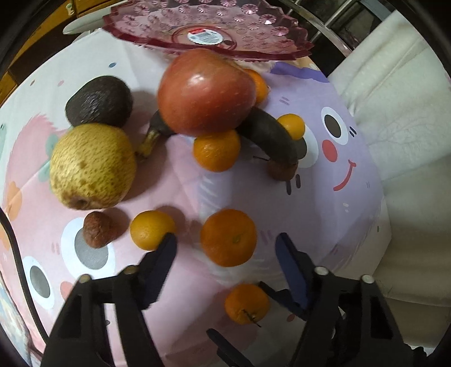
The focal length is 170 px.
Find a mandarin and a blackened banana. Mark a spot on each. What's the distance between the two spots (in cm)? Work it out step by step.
Mandarin: at (228, 238), depth ≈ 12.0 cm
Blackened banana: at (270, 135), depth ≈ 13.6 cm
Difference across the image ≈ 8.7 cm
Depth difference = 13.6 − 12.0 = 1.6 cm
Straight-line distance = √(difference across the image² + depth difference²) = √(8.7² + 1.6²) = 8.8 cm
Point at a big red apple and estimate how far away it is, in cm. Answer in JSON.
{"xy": [205, 90], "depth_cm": 7.9}
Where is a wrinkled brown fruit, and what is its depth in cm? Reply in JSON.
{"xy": [97, 229], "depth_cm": 10.3}
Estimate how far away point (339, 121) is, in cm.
22.8
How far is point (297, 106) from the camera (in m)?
0.203
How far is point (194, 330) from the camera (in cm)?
13.3
